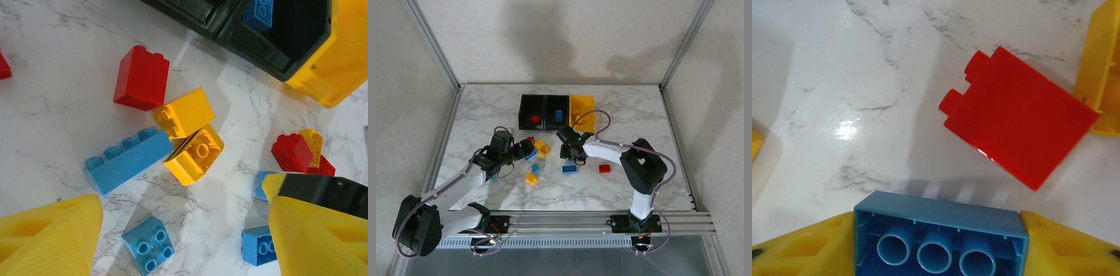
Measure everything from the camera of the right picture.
grip width for the red brick at pixel column 1019, row 118: 4 cm
the red brick at pixel column 1019, row 118 depth from viewpoint: 7 cm
est. distance the long blue brick at pixel column 939, row 211 to the red brick at pixel column 1019, row 118: 5 cm
